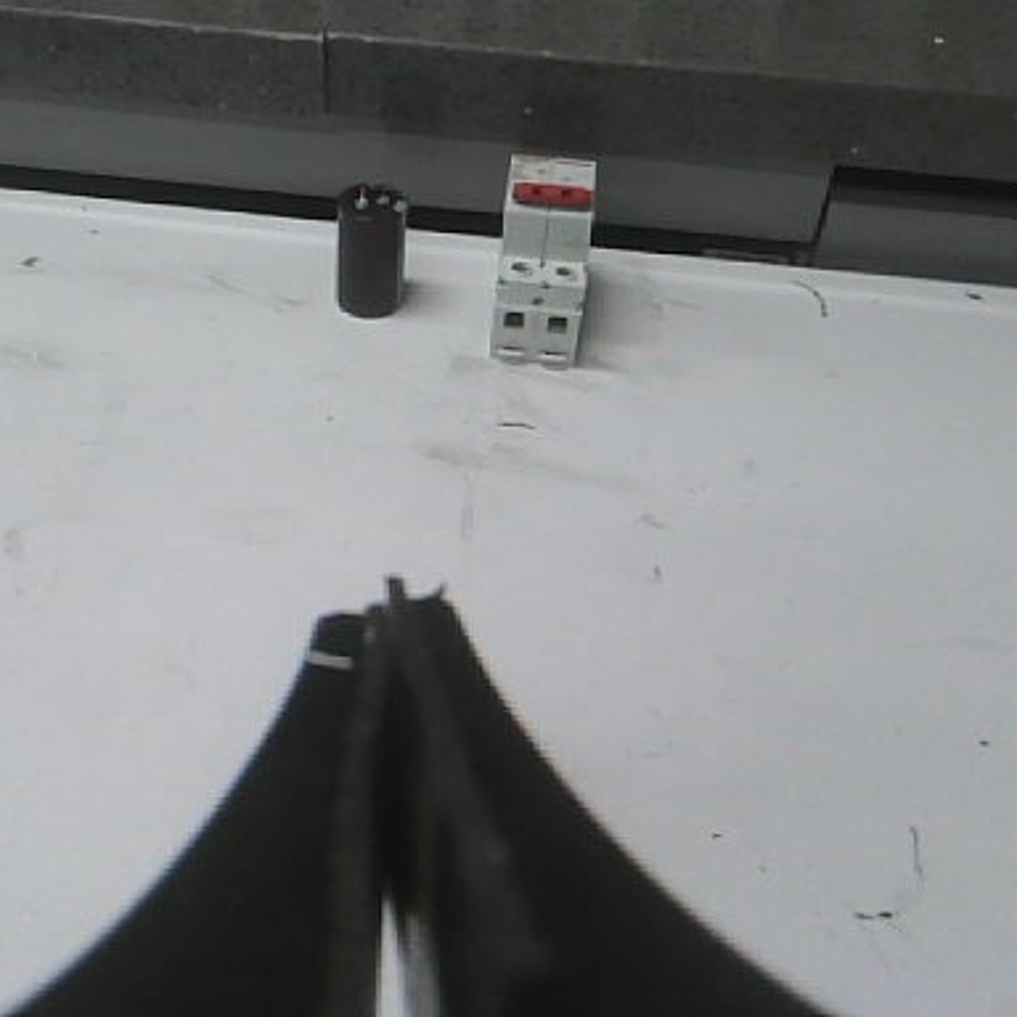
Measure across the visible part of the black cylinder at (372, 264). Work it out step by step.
Physical size ≈ 5.6 cm
Edges: (372, 186), (372, 316)
Apparent size = 316 - 186 = 130 px
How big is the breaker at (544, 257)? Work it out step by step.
Physical size ≈ 8.4 cm
Edges: (534, 362), (554, 156)
Apparent size = √((554 - 534)² + (362 - 156)²) = 207 px
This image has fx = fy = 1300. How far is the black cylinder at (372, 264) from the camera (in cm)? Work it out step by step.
Depth = focal length · physical size / apparent size = 1300 · 5.6 / 130 = 56.0 cm
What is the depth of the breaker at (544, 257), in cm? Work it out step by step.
Depth = focal length · physical size / apparent size = 1300 · 8.4 / 207 = 52.8 cm
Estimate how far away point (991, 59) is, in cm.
55.0
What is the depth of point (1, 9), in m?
0.58
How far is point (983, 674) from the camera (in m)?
0.42
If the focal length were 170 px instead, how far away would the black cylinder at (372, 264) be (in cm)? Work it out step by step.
Depth = focal length · physical size / apparent size = 170 · 5.6 / 130 = 7.3 cm
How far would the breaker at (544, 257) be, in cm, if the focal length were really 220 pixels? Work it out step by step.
Depth = focal length · physical size / apparent size = 220 · 8.4 / 207 = 8.9 cm
